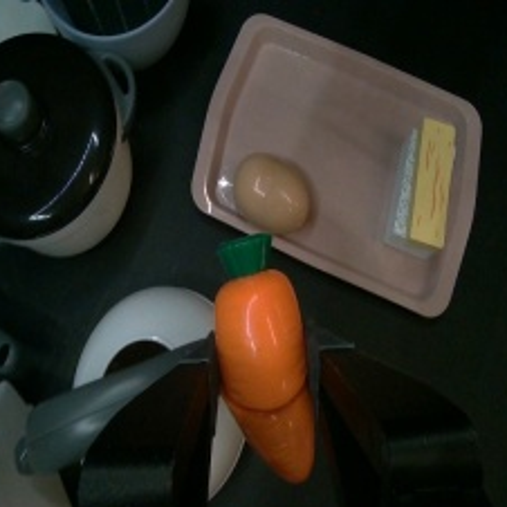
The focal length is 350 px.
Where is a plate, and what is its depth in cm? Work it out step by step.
Pixel: (344, 137)
Edge pixels: (209, 105), (472, 220)
Apparent span = √((472 - 209)² + (220 - 105)²) = 287 px
Physical span ≈ 23.3 cm
Distance = focal length × physical span / apparent span = 350 × 23.3 / 287 = 28.4 cm
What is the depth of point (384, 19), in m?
0.33
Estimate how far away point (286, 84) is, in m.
0.32
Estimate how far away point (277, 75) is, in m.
0.32
